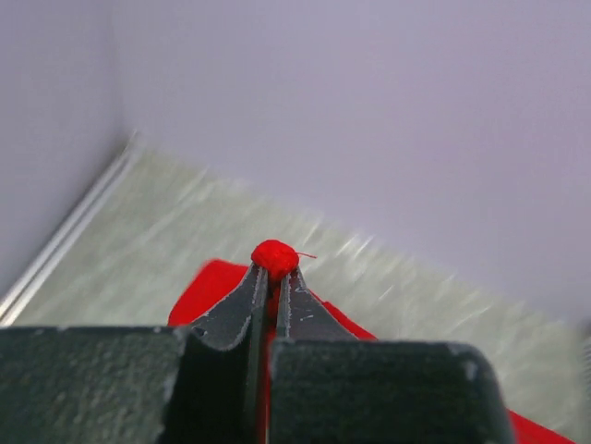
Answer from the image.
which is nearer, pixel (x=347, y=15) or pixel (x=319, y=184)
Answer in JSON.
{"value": "pixel (x=347, y=15)"}
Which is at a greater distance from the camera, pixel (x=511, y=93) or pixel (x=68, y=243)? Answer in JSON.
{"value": "pixel (x=68, y=243)"}
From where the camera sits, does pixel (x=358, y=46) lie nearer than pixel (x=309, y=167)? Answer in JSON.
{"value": true}
